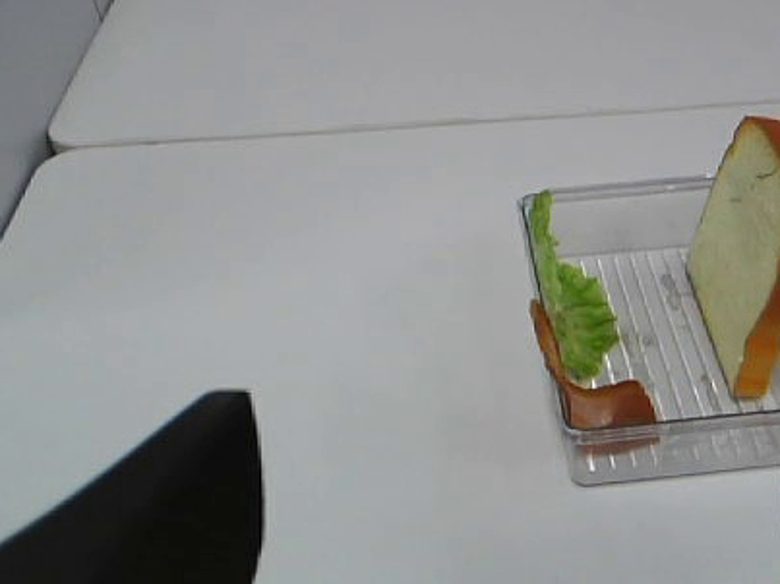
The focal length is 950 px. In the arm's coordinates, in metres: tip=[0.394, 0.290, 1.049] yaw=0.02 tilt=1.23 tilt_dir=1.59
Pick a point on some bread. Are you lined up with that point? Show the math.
Bread: at (759, 233)
Where the gripper would land if lowered vertically: below the image
Gap right in the image ≈ 0.131 m
Gap up in the image ≈ 0.297 m
Image right, in the arm's axes = (cos(yaw), sin(yaw)) = (cos(0.02), sin(0.02)) = (1.000, 0.020)
Image up, in the arm's axes = (-sin(yaw), cos(yaw)) = (-0.020, 1.000)
Move = gap right × image right + gap up × image up = 0.131 × (1.000, 0.020) + 0.297 × (-0.020, 1.000) = (0.125, 0.300) m
New position = tip + move = (0.394, 0.290) + (0.125, 0.300) = (0.519, 0.590) m
Distance to move = √(0.125² + 0.300²) = 0.325 m
Lined up (within 0.02 m)? 0.325 ≥ 0.02, so no
